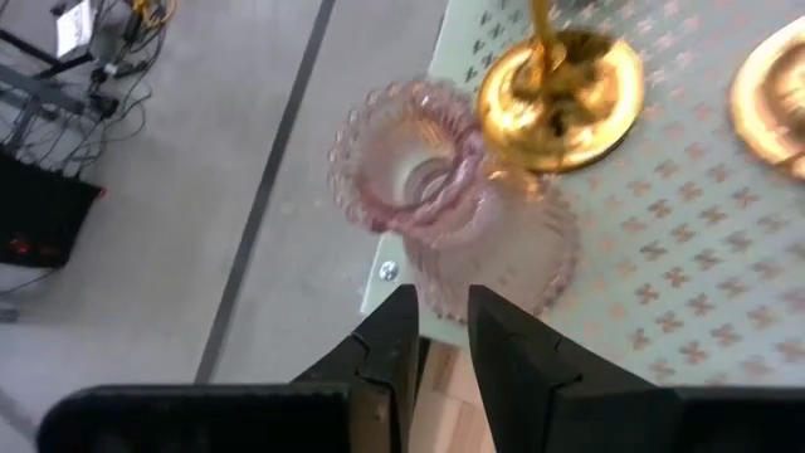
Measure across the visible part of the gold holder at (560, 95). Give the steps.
True size ≈ 6.3 cm
Edges: (523, 165), (597, 31)
Apparent size = √((597 - 523)² + (165 - 31)²) = 153 px
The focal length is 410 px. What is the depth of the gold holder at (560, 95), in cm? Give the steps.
Depth = focal length × true size / apparent size = 410 × 6.3 / 153 = 16.9 cm
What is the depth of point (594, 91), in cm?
15.6
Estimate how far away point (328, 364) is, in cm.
6.5
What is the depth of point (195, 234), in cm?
177.0
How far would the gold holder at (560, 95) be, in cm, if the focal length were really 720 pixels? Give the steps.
Depth = focal length × true size / apparent size = 720 × 6.3 / 153 = 29.6 cm
